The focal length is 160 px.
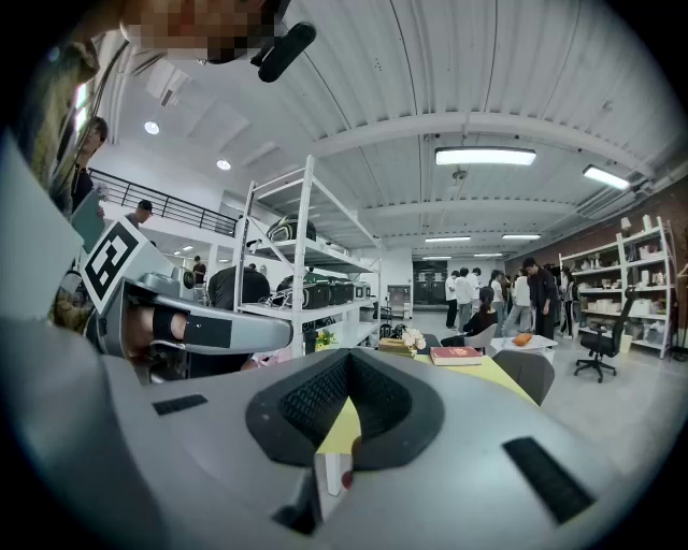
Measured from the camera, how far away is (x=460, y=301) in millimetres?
3692

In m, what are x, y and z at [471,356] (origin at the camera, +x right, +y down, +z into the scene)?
(0.680, 0.470, 0.704)

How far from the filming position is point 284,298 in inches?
40.31

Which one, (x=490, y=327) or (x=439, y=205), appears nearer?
(x=490, y=327)

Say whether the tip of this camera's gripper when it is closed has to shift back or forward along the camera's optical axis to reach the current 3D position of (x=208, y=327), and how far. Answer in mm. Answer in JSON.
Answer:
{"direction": "back", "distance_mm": 25}

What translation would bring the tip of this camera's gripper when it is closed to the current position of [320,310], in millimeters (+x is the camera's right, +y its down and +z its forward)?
(-168, 211, 932)

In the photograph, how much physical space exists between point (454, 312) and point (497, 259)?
3371mm

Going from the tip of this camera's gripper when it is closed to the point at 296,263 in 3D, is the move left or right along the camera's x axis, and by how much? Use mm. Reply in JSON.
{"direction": "left", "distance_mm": 264}

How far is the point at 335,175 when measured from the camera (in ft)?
7.929

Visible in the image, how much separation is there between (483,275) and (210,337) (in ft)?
24.548

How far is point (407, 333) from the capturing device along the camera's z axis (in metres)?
0.825

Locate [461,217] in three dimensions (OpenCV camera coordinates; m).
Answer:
(2.840, -1.327, 3.458)

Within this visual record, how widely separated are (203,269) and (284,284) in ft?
17.085

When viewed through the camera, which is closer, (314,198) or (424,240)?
(314,198)

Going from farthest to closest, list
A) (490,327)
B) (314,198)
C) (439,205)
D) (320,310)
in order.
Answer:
(439,205) > (490,327) > (314,198) > (320,310)

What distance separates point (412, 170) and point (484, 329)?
235.8 centimetres

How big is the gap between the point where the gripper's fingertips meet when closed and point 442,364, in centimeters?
93.6

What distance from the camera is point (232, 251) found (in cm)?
596.2

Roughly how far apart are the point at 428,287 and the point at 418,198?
4.281 m

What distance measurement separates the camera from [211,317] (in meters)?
0.083

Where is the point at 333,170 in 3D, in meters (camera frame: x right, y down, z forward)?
(-0.214, -1.563, 2.285)

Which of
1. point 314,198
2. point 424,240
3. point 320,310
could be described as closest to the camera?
point 320,310

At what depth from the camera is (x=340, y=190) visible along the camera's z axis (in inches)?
108.90

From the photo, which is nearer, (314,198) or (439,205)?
(314,198)

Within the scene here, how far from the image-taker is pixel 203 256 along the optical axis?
515.0cm

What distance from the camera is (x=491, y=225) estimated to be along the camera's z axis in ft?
11.659

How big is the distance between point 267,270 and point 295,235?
158.37 inches
